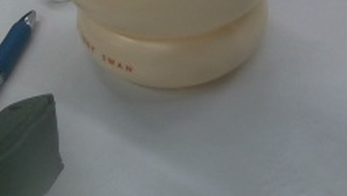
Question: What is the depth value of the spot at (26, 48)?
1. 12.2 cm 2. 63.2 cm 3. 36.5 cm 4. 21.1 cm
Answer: 4. 21.1 cm

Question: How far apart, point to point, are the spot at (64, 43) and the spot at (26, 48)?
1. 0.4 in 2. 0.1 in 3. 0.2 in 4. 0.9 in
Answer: 4. 0.9 in

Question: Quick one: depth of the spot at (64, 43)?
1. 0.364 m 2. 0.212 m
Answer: 2. 0.212 m

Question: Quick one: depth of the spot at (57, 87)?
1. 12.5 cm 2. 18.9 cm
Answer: 2. 18.9 cm

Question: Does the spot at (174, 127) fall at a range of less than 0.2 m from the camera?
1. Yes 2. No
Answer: 1. Yes

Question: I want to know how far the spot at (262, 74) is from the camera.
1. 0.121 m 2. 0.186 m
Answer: 2. 0.186 m

